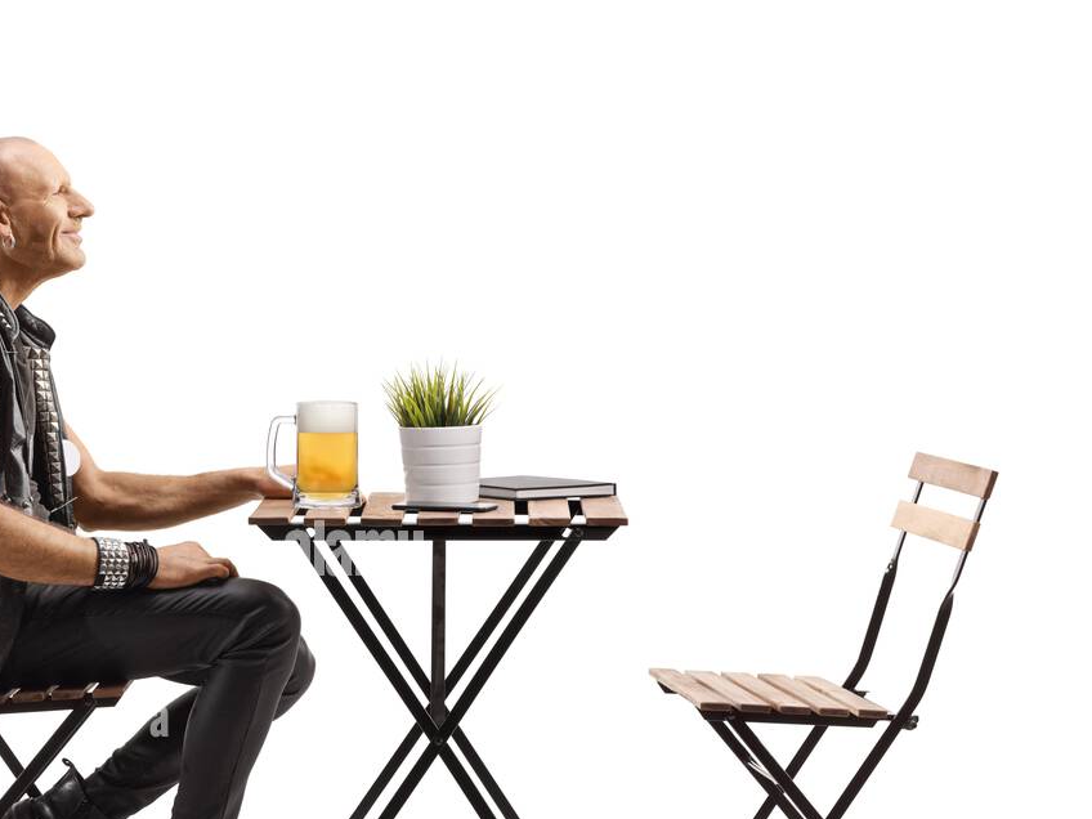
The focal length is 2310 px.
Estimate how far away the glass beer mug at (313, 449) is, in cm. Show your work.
Opposite edges: (314, 400), (314, 508)
Actual size ~ 23.6 cm
Size in the image = 508 - 400 = 108 px
Distance = focal length * actual size / size in the image = 2310 * 23.6 / 108 = 504.8 cm
